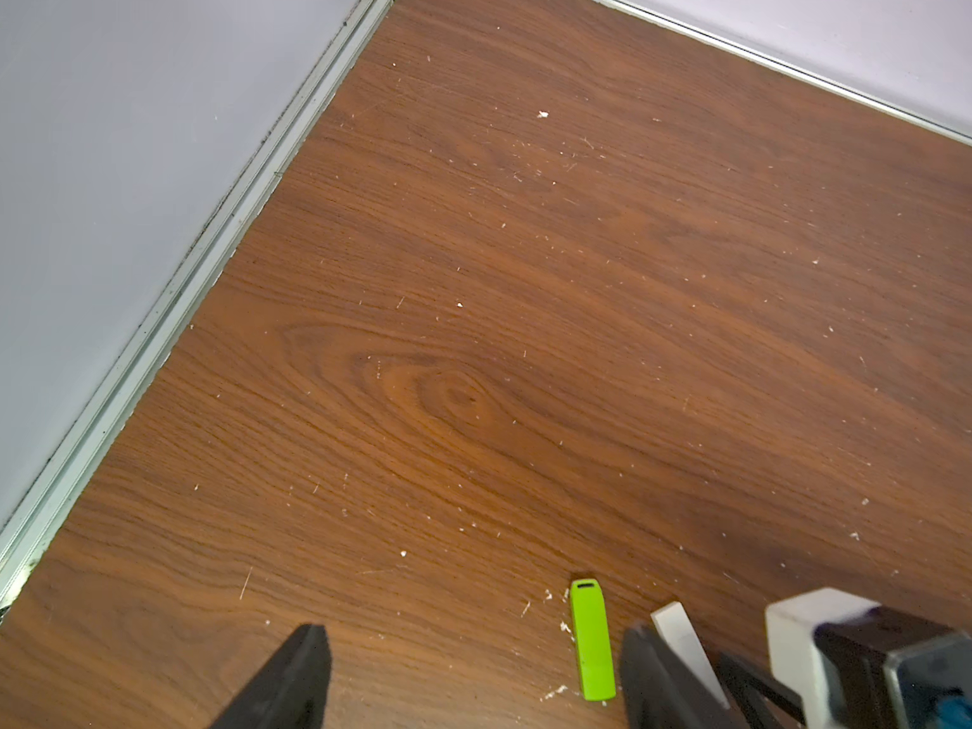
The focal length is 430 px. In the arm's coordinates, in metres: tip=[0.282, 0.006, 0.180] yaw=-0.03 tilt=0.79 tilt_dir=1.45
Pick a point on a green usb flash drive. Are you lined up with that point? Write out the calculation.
Green usb flash drive: at (593, 639)
Spot straight below the gripper: (451, 567)
Error right in the image ≈ 0.080 m
Error up in the image ≈ -0.035 m
Image right, in the arm's axes = (cos(yaw), sin(yaw)) = (cos(-0.03), sin(-0.03)) = (1.000, -0.030)
Image up, in the arm's axes = (-sin(yaw), cos(yaw)) = (0.030, 1.000)
Move = error right × image right + error up × image up = 0.080 × (1.000, -0.030) + (-0.035) × (0.030, 1.000) = (0.079, -0.037) m
Target = tip + move = (0.282, 0.006) + (0.079, -0.037) = (0.361, -0.031) m
Distance to move = √(0.079² + (-0.037)²) = 0.087 m
Lined up (within 0.02 m)? 0.087 ≥ 0.02, so no
